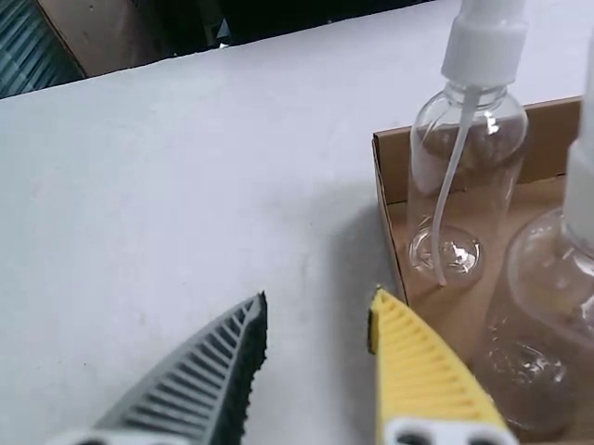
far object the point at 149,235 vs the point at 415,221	point at 149,235
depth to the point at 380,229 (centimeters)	31.1
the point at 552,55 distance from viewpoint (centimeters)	39.9
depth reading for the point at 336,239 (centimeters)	31.3
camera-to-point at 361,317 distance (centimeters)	27.0
